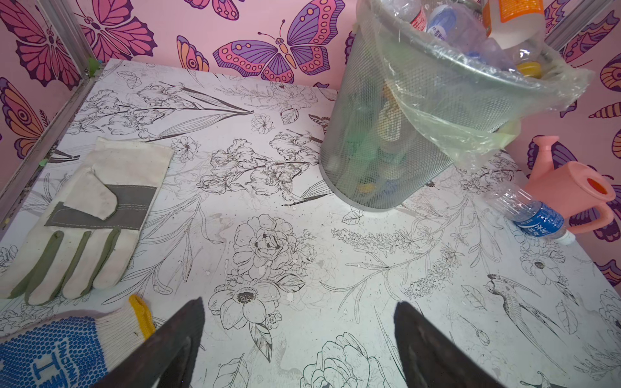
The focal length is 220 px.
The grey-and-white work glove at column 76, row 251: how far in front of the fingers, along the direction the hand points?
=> 16.7 cm
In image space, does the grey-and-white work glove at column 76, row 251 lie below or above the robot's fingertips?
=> above
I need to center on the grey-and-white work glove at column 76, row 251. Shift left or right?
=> left
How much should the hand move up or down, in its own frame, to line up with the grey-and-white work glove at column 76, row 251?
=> down: 11.5 cm
